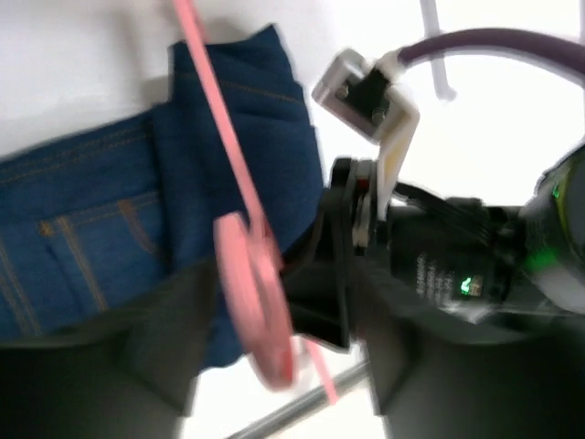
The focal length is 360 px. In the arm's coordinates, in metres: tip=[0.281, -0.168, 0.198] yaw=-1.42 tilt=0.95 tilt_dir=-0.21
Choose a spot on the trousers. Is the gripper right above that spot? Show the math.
Trousers: pixel (111, 208)
Spot straight below the gripper: (206, 241)
Gap right in the image ≈ -0.066 m
Gap up in the image ≈ 0.026 m
Image right, in the arm's axes = (cos(yaw), sin(yaw)) = (cos(-1.42), sin(-1.42)) = (0.150, -0.989)
Image up, in the arm's axes = (-sin(yaw), cos(yaw)) = (0.989, 0.150)
Move = gap right · image right + gap up · image up = -0.066 · (0.150, -0.989) + 0.026 · (0.989, 0.150) = (0.016, 0.069) m
New position = tip + move = (0.281, -0.168) + (0.016, 0.069) = (0.297, -0.099) m
Length of the move = √(0.016² + 0.069²) = 0.071 m
Lined up (within 0.02 m)? 0.071 ≥ 0.02, so no
